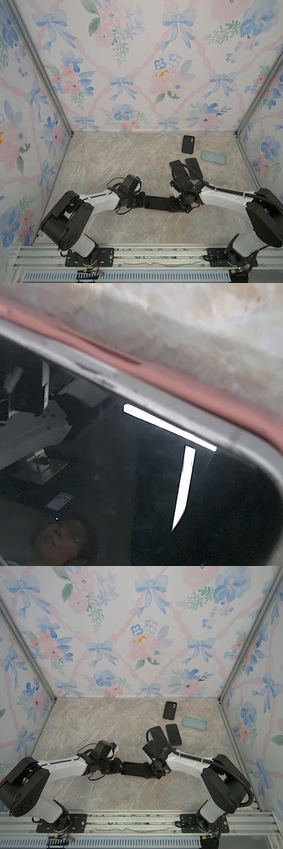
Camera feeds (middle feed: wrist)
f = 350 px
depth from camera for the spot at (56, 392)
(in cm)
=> 8.4cm or so.
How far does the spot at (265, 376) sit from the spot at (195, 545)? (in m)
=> Somewhere around 0.038m.
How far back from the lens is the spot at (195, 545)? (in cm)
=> Somewhere near 7.7cm.
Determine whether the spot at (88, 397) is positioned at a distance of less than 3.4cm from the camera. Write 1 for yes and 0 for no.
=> 0
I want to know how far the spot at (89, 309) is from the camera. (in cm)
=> Around 8.8cm.
